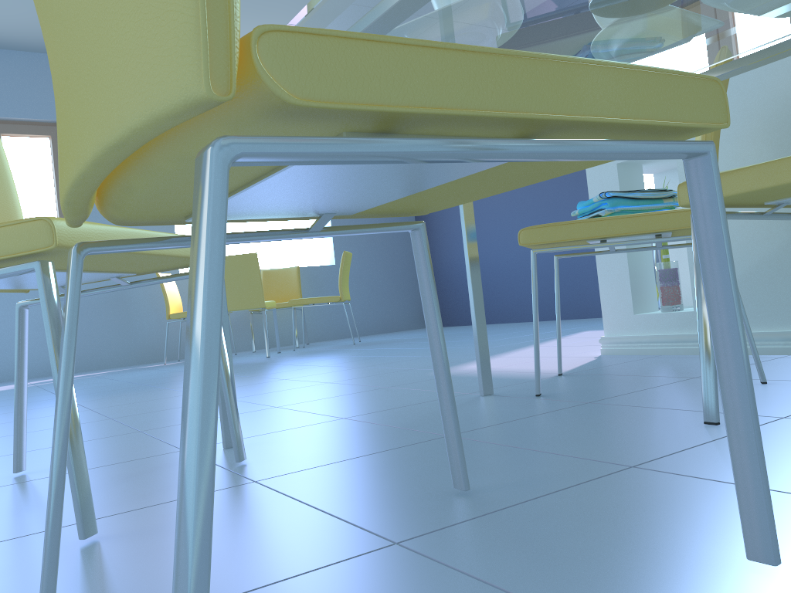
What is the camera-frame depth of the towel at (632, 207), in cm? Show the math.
Edges: (572, 211), (677, 200)
Actual size across the line of sight: about 25.0 cm
Size in the image = sqrt((677 - 572)^2 + (211 - 200)^2) = 106 px
Focal length: about 690 px
Distance = focal length * actual size / size in the image = 690 * 25.0 / 106 = 162.7 cm
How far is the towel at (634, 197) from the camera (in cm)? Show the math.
Edges: (579, 202), (676, 192)
Actual size across the line of sight: about 23.2 cm
Size in the image = sqrt((676 - 579)^2 + (202 - 192)^2) = 98 px
Distance = focal length * actual size / size in the image = 690 * 23.2 / 98 = 163.3 cm
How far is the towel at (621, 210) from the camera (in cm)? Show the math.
Edges: (578, 216), (677, 206)
Actual size across the line of sight: about 23.6 cm
Size in the image = sqrt((677 - 578)^2 + (216 - 206)^2) = 100 px
Distance = focal length * actual size / size in the image = 690 * 23.6 / 100 = 162.8 cm
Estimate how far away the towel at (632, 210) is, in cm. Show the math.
Edges: (590, 213), (677, 205)
Actual size across the line of sight: about 20.6 cm
Size in the image = sqrt((677 - 590)^2 + (213 - 205)^2) = 87 px
Distance = focal length * actual size / size in the image = 690 * 20.6 / 87 = 163.4 cm
